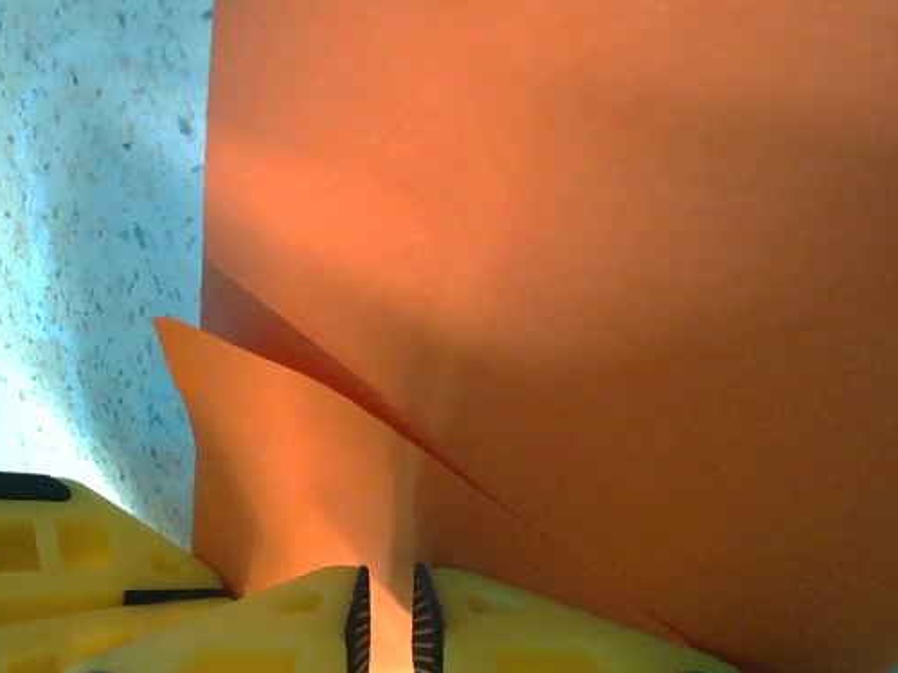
The side of the gripper that the paper plane at (580, 224) is on is the right.
From the lens, the paper plane at (580, 224) is about 0.07 meters away.
